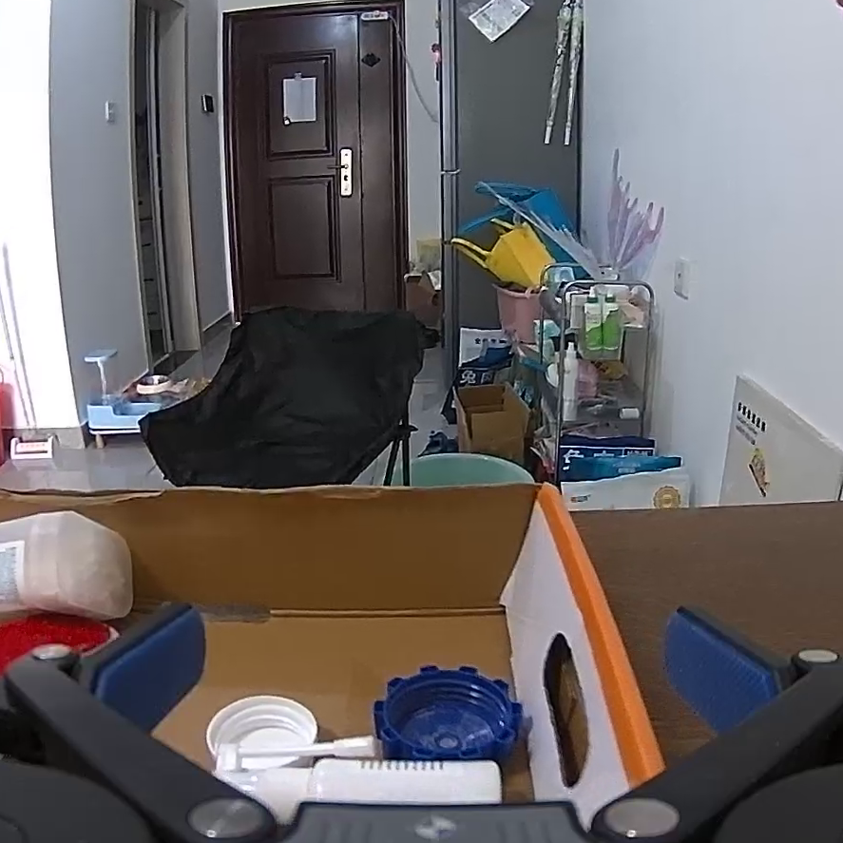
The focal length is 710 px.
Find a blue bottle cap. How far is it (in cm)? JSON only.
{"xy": [446, 718], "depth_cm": 24.8}
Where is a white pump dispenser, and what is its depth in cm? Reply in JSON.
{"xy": [380, 775], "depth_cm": 20.6}
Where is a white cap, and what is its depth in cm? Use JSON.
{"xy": [260, 730], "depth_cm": 23.9}
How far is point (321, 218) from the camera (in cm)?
430.1
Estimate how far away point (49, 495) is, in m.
0.316
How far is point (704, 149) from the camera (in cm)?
139.4
